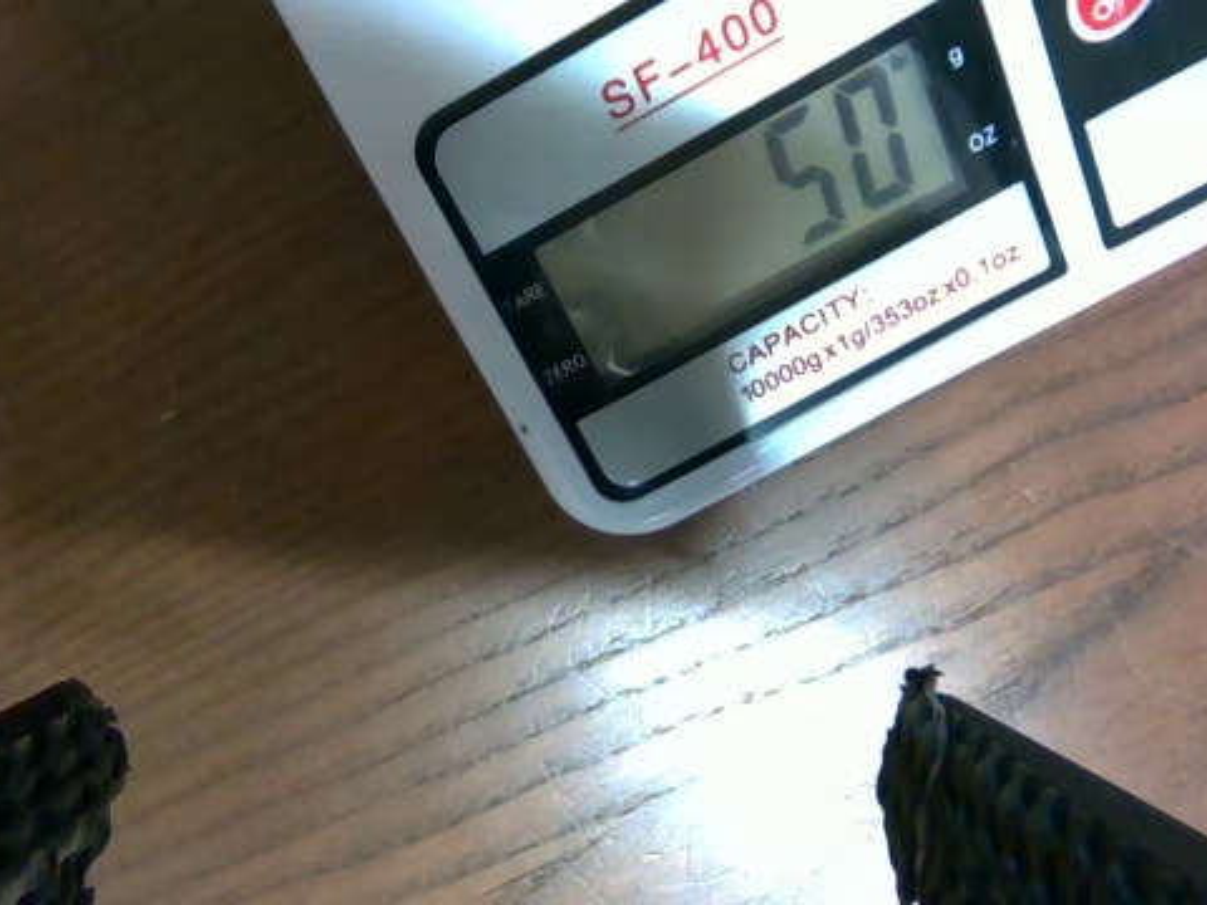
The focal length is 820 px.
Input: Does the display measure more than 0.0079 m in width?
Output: yes
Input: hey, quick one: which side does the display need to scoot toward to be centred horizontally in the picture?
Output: left
